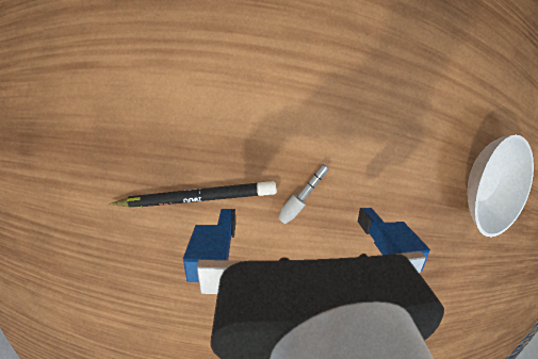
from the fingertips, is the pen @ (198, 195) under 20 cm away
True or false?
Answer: true
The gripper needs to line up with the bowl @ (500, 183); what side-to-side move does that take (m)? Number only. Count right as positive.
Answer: +0.221
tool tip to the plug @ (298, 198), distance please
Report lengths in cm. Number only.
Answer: 2.3
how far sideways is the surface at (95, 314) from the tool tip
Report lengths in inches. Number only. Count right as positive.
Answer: -8.1
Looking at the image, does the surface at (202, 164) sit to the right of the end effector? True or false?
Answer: false
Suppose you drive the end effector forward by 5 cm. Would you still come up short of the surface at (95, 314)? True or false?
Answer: false
